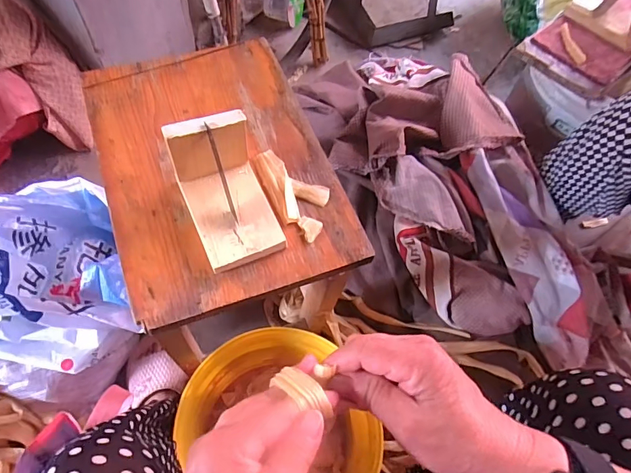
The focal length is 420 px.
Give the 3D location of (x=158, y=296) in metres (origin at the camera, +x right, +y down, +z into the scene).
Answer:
(-0.144, 0.055, 0.381)

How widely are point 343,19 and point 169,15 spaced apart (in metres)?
0.478

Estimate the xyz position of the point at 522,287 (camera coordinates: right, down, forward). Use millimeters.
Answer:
(308, 76, 651)

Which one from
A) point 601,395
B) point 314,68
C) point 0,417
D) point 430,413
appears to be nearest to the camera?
point 430,413

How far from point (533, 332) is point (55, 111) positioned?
0.956 meters

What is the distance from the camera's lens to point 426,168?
0.672 meters

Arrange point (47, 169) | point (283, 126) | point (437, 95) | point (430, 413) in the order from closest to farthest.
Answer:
point (430, 413) → point (283, 126) → point (437, 95) → point (47, 169)

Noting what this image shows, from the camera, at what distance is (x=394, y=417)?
255 mm

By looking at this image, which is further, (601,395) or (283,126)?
(283,126)

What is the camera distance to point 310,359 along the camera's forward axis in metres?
0.292

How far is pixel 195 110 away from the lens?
48.8cm

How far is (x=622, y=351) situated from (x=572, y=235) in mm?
272

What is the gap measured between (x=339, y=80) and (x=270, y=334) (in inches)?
25.79

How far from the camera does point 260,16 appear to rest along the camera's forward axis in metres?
1.147

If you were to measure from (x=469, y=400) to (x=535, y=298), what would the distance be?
1.535 ft

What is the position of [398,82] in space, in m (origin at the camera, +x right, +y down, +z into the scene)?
(0.148, -0.280, 0.777)

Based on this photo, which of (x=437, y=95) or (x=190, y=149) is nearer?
(x=190, y=149)

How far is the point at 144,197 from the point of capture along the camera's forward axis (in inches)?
16.82

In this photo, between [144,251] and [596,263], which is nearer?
[144,251]

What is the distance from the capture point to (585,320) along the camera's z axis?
0.681 meters

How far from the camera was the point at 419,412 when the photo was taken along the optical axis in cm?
24.7

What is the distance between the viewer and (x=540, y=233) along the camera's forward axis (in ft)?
2.145

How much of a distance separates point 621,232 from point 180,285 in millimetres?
953
